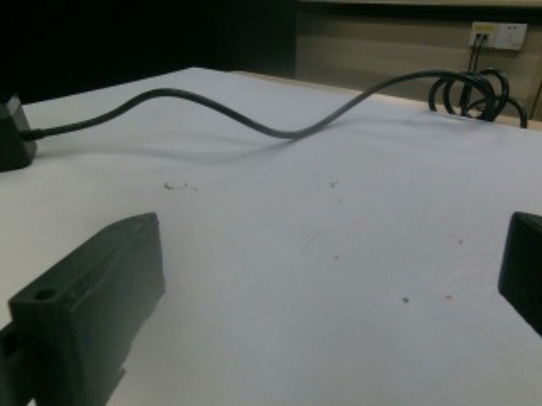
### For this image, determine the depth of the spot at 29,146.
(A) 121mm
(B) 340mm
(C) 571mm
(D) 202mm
B

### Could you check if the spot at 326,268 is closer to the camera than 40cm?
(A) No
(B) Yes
B

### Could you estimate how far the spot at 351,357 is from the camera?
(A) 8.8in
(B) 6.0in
B

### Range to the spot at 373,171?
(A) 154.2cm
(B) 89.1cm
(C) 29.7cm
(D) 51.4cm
C

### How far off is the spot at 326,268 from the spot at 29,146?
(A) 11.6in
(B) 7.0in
A

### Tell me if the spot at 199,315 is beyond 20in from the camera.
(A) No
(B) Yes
A

